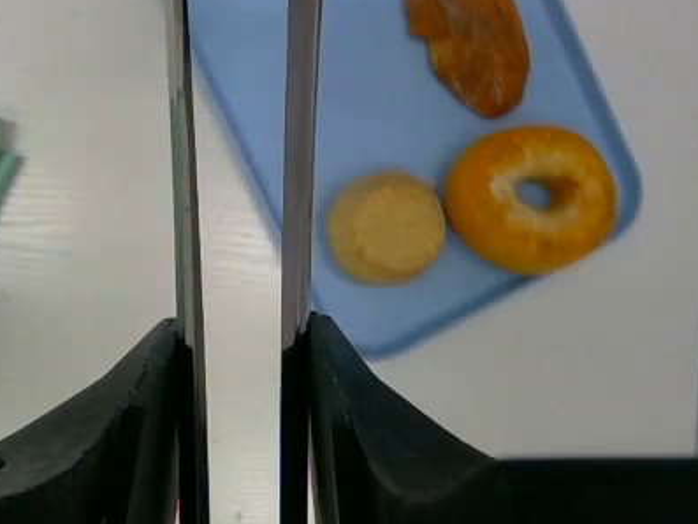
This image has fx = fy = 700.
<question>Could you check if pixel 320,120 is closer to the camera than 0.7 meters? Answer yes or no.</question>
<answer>yes</answer>
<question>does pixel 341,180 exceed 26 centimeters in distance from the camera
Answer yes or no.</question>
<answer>yes</answer>
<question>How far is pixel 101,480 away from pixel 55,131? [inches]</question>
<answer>13.4 inches or so.</answer>
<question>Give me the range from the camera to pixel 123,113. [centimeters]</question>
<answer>Its depth is about 37.3 centimeters.</answer>
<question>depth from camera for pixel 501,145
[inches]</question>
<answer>Roughly 15.5 inches.</answer>
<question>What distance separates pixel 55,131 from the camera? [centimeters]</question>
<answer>36.4 centimeters, roughly.</answer>
